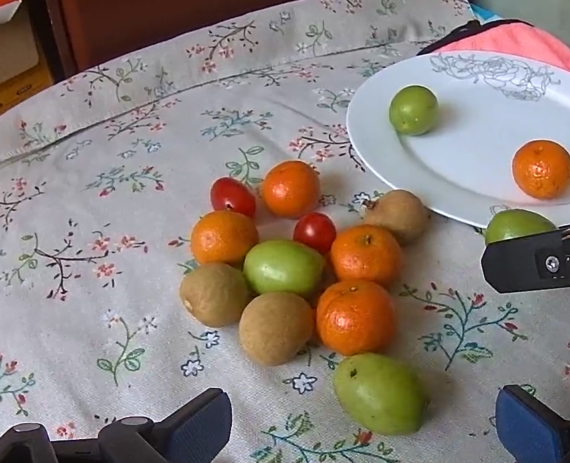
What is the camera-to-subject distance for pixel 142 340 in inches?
8.25

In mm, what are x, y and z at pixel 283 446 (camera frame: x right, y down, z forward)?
(-2, 78, 170)

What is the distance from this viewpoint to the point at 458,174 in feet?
0.861

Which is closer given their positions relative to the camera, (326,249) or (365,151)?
(326,249)

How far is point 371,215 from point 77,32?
0.296 m

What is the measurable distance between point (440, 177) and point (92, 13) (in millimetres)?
299

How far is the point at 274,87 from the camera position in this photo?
1.182 ft

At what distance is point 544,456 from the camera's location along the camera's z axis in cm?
9.4

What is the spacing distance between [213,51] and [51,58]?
0.760 feet

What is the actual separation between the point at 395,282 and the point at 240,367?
79 millimetres

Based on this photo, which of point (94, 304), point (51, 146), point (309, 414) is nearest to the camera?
point (309, 414)

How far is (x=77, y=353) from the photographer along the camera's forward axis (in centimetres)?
20.7

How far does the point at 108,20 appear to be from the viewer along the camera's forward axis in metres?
0.363

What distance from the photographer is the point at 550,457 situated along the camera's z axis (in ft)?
0.300

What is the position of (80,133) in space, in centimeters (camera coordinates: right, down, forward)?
(-15.5, -7.5, 34.7)

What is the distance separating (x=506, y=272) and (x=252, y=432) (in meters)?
0.109

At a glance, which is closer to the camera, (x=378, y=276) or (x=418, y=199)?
(x=378, y=276)

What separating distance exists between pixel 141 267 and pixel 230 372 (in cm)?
7.9

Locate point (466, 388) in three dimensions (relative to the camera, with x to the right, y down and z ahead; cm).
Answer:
(7.0, 6.1, 17.7)

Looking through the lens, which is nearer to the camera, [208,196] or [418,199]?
[418,199]

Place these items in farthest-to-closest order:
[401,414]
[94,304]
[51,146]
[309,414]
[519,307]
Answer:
[51,146] → [94,304] → [519,307] → [309,414] → [401,414]

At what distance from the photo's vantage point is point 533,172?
0.751ft

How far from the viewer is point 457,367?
7.25 inches
